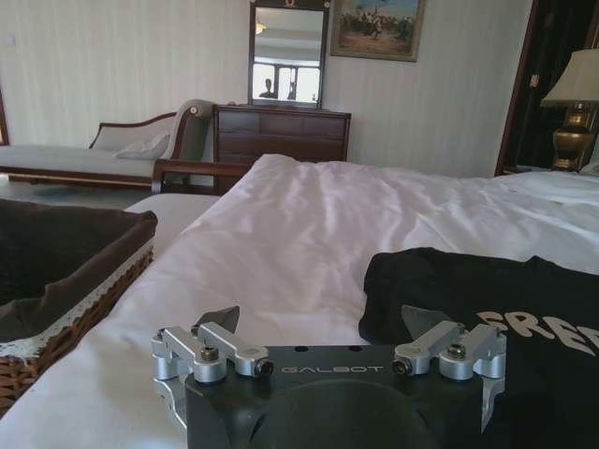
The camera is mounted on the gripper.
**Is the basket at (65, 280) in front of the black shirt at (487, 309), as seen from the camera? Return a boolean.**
true

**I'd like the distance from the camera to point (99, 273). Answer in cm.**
Maybe 39.6 centimetres.

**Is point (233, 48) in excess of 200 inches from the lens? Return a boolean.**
false

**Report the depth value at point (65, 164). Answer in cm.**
Roughly 281.7 centimetres.

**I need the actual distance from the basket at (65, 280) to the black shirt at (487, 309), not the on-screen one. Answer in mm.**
About 443 millimetres apart.

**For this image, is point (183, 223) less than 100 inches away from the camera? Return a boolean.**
true

